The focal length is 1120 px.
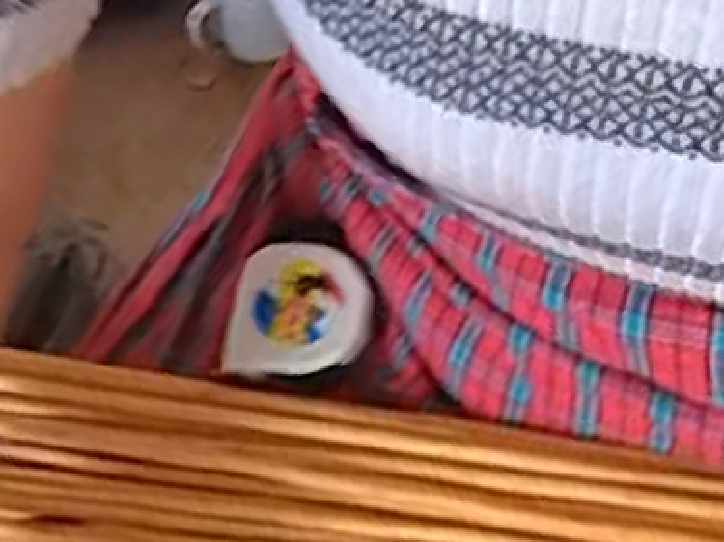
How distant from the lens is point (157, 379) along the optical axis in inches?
15.97

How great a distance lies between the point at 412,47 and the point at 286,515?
0.195m

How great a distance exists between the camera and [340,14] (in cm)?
24.6

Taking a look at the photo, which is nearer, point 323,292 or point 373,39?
point 373,39

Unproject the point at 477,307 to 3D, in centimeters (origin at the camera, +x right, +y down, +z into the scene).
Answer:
(4.0, 1.3, 38.3)

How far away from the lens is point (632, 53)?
8.76 inches

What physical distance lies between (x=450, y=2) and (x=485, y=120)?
0.092 feet

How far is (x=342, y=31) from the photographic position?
0.249 metres

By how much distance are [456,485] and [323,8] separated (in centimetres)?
18.7

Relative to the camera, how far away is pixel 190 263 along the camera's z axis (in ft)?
1.495

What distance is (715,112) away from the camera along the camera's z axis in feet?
0.736

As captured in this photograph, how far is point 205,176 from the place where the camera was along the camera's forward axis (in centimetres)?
101.2

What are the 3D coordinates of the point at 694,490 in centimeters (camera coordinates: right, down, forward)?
(11.1, 7.3, 36.8)

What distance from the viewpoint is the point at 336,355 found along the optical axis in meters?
0.402

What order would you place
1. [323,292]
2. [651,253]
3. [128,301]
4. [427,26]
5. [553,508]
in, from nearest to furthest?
1. [427,26]
2. [651,253]
3. [553,508]
4. [323,292]
5. [128,301]

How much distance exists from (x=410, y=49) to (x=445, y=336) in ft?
0.560

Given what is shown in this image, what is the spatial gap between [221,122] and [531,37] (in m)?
0.805

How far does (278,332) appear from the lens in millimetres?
405

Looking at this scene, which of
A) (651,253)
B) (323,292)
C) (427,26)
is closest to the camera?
(427,26)

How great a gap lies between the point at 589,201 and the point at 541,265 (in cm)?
9.8

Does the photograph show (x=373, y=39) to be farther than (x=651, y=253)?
No

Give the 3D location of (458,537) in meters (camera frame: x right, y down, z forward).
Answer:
(0.032, 0.088, 0.368)
